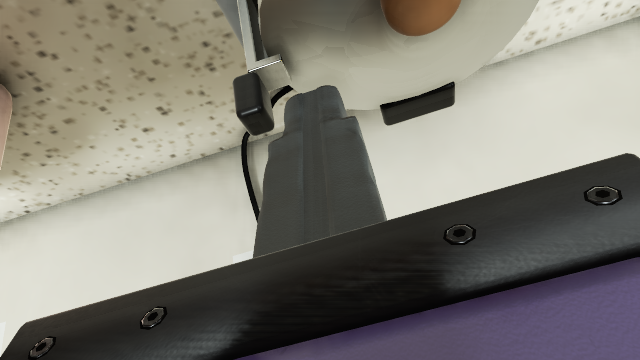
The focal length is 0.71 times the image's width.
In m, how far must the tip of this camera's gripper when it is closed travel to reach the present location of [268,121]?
0.021

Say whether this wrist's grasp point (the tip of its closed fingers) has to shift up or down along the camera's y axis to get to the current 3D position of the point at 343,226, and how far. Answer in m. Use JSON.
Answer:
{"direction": "down", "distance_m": 0.035}

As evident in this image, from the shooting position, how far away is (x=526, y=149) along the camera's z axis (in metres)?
0.440

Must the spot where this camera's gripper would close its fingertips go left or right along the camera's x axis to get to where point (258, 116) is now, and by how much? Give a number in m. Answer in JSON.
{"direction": "left", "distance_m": 0.024}

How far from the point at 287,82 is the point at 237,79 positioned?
23 millimetres

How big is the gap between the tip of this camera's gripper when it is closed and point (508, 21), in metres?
0.095

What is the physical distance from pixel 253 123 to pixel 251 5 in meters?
0.071

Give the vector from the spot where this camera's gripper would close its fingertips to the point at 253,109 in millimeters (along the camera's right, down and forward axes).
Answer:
(-26, -3, -3)

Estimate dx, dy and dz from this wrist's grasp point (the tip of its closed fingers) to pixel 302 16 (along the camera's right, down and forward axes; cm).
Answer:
(-0.6, -3.8, -0.7)

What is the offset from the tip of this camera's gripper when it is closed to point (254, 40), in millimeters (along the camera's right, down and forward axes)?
(-29, -37, 18)

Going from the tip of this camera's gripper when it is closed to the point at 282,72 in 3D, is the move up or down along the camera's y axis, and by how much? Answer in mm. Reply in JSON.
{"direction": "up", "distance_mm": 21}

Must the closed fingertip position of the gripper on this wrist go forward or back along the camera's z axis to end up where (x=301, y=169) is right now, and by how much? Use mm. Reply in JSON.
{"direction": "back", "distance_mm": 60}

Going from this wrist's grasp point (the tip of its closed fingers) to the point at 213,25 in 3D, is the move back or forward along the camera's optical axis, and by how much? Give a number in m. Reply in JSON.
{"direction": "forward", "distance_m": 0.198}

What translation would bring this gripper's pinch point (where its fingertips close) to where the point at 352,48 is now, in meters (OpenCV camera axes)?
(0.014, -0.028, 0.002)

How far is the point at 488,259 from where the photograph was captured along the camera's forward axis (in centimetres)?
6.2

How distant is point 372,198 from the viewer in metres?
0.102

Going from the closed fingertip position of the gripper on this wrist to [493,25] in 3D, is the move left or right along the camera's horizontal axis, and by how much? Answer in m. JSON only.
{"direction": "right", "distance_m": 0.074}

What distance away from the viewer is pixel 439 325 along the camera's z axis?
2.17 inches

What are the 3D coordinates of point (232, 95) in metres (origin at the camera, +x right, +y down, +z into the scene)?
(-0.088, -0.085, 0.458)
